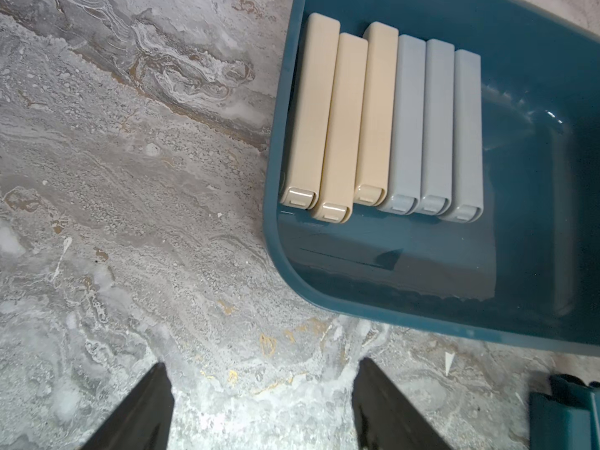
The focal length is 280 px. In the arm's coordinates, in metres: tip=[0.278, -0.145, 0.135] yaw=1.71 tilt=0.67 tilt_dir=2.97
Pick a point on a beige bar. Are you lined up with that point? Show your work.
Beige bar: pixel (333, 207)
Going straight down, the gripper lands at: (227, 310)
Error right in the image ≈ 0.071 m
Error up in the image ≈ 0.070 m
Image right, in the arm's axes = (cos(yaw), sin(yaw)) = (cos(1.71), sin(1.71)) = (-0.139, 0.990)
Image up, in the arm's axes = (-sin(yaw), cos(yaw)) = (-0.990, -0.139)
Move = error right × image right + error up × image up = 0.071 × (-0.139, 0.990) + 0.070 × (-0.990, -0.139) = (-0.079, 0.061) m
Target = tip + move = (0.278, -0.145) + (-0.079, 0.061) = (0.199, -0.084) m
Distance to move = √((-0.079)² + 0.061²) = 0.100 m
Lined up (within 0.02 m)? 0.100 ≥ 0.02, so no
